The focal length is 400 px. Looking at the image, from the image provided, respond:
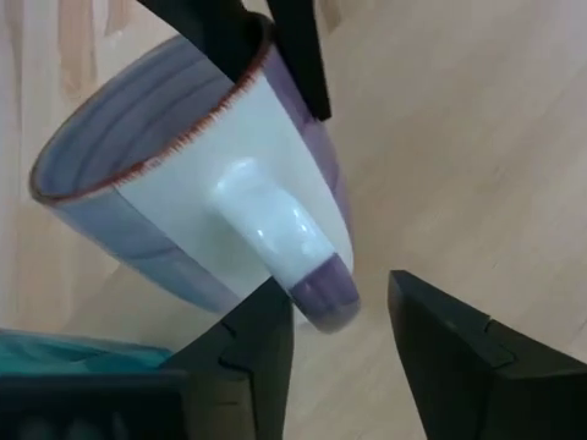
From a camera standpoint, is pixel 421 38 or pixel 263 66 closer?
pixel 263 66

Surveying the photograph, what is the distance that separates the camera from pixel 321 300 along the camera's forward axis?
9.1 centimetres

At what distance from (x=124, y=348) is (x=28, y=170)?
0.850ft

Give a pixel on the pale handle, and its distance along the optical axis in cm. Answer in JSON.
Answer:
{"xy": [273, 236], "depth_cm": 9.1}

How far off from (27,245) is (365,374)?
0.298m

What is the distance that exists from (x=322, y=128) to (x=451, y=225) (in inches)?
3.83

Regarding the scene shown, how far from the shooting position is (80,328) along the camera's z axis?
0.289m

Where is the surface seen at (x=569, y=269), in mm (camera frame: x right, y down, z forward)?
(121, 22, 168)

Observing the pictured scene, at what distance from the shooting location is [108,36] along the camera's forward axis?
38.6 cm

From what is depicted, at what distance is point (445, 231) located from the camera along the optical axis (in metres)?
0.191

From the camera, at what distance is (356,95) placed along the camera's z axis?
23.0 cm

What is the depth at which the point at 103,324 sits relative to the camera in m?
0.241

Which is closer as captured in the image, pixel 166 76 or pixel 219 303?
pixel 219 303

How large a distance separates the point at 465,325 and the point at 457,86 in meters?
0.175

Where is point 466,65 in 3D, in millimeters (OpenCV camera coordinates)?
(95, -85, 212)

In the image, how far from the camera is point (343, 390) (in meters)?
0.185

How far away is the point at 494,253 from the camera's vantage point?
0.181 metres

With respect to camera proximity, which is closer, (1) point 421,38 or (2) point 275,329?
(2) point 275,329
